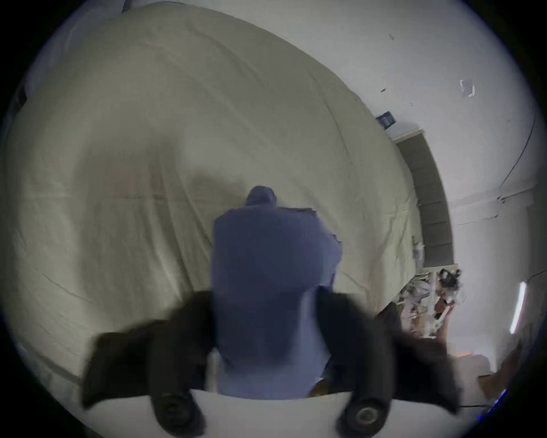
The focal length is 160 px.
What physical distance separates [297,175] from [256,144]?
7.9cm

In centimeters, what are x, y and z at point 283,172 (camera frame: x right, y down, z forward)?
(1.5, -7.0, 23.5)

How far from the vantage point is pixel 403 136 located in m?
1.043

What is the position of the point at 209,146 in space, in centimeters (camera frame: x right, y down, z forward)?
(-8.0, -9.0, 17.6)

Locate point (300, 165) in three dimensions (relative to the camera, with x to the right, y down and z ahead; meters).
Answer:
(0.045, -0.091, 0.258)

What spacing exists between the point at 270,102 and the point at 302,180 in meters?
0.163

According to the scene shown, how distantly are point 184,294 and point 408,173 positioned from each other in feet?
4.957

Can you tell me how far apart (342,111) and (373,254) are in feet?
1.541

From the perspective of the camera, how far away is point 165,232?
13.9cm

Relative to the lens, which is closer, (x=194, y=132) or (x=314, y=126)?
(x=194, y=132)

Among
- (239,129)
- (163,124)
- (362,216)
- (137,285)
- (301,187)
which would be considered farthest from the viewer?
(362,216)

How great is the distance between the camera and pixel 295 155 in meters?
0.257

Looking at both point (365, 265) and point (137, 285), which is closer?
point (137, 285)

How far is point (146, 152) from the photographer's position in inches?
5.25

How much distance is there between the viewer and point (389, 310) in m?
0.454

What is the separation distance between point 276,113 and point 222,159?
152mm

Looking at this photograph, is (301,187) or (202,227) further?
(301,187)

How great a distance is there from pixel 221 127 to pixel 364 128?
65.0 centimetres

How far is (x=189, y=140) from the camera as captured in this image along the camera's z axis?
0.163 meters

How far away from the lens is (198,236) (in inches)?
6.22

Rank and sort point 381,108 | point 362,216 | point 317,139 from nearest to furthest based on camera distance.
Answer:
point 317,139, point 362,216, point 381,108

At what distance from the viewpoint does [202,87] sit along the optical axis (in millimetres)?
178

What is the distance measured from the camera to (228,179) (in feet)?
0.610
